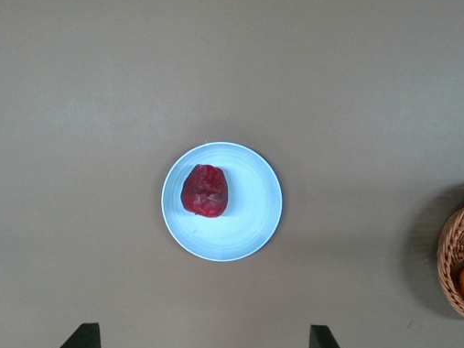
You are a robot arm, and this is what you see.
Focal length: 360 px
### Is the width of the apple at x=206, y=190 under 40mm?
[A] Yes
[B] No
B

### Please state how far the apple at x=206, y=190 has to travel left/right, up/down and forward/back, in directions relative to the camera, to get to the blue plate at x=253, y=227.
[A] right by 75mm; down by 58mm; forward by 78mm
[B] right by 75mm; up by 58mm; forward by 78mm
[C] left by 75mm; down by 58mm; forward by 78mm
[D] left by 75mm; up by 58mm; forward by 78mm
A

